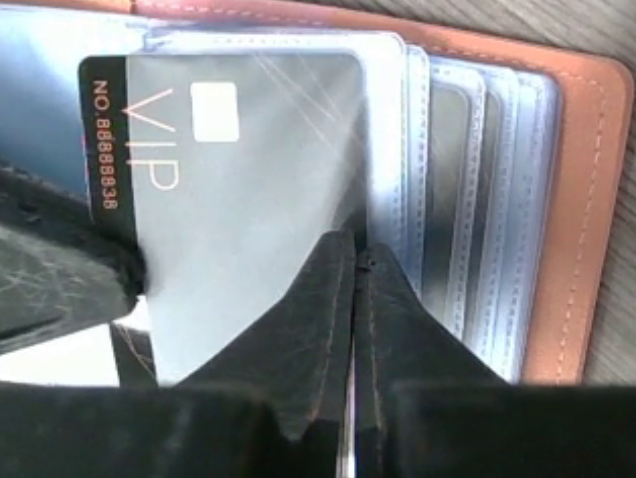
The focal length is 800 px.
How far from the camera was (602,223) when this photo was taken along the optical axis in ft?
0.42

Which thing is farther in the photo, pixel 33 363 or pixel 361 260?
pixel 33 363

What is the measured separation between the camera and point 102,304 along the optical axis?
0.516ft

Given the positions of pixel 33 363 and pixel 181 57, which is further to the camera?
pixel 33 363

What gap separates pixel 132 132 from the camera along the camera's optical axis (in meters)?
0.15

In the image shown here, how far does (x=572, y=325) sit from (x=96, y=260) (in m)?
0.09

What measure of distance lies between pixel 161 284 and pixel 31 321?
1.00 inches

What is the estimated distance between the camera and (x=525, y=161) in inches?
5.02

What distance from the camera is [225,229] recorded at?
153 millimetres

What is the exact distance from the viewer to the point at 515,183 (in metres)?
0.13

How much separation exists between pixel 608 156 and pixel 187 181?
7.6cm

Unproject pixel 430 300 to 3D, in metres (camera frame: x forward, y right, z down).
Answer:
(0.145, 0.021, 0.011)

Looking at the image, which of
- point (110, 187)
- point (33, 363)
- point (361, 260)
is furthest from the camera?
point (33, 363)

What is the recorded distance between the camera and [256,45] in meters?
0.14

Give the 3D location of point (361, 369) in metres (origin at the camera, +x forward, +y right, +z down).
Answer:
(0.090, 0.005, 0.014)

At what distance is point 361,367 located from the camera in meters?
0.09

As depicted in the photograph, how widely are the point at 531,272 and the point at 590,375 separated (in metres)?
0.03

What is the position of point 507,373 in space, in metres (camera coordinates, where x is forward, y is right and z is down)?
(0.144, 0.034, 0.024)

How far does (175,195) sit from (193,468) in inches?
4.80

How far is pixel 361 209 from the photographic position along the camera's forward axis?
143 millimetres

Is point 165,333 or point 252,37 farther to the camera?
point 165,333

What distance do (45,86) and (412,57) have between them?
82 millimetres

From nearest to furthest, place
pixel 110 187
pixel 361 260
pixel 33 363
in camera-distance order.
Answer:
pixel 361 260 < pixel 110 187 < pixel 33 363
